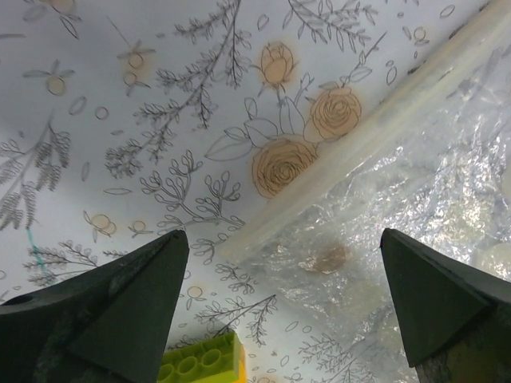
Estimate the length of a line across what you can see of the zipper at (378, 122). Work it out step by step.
True size ~ 1.9 cm
Edge pixels: (370, 114), (393, 139)
Size in pixels = sqrt((393 - 370)**2 + (139 - 114)**2) = 34 px
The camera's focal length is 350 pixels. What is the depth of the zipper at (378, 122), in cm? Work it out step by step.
Depth = focal length * true size / size in pixels = 350 * 1.9 / 34 = 19.6 cm
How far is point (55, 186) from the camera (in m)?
0.182
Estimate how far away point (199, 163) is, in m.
0.186
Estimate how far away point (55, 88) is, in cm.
16.4
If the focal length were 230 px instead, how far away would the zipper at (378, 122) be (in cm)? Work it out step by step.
Depth = focal length * true size / size in pixels = 230 * 1.9 / 34 = 12.9 cm
